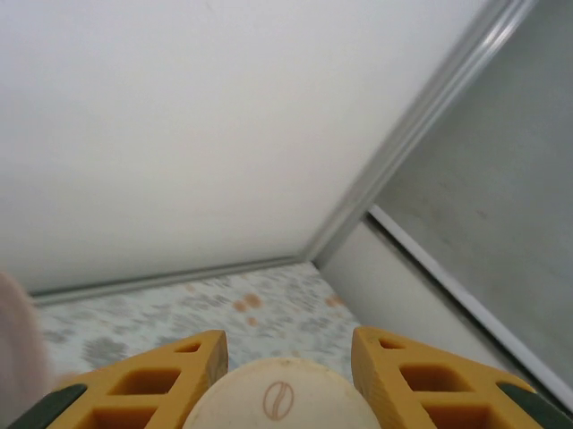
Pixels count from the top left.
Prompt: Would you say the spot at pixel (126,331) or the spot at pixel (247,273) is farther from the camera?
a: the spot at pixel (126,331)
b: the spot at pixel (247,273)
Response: b

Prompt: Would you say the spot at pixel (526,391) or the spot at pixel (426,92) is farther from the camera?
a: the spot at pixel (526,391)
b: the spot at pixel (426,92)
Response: b

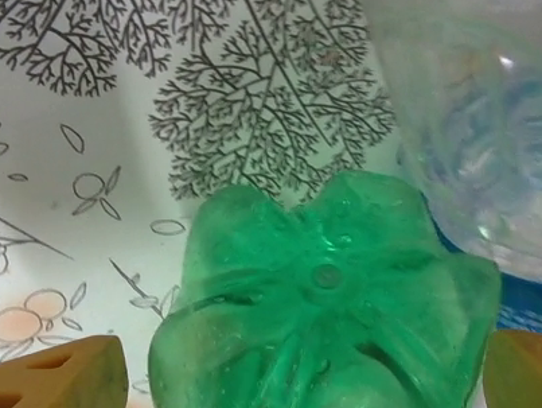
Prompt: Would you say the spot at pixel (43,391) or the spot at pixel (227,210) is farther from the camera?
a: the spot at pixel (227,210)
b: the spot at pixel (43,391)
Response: a

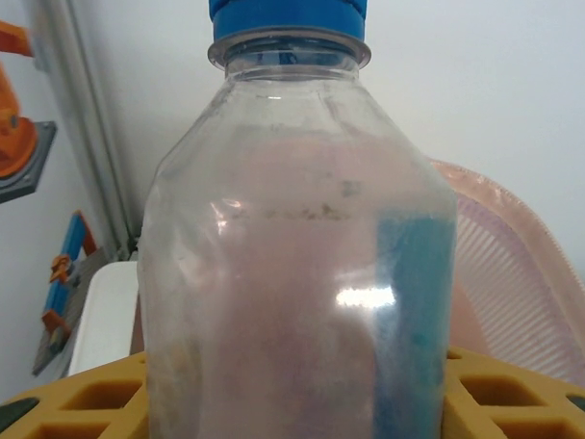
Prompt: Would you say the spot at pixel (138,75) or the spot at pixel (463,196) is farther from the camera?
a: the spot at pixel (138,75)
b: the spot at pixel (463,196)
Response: a

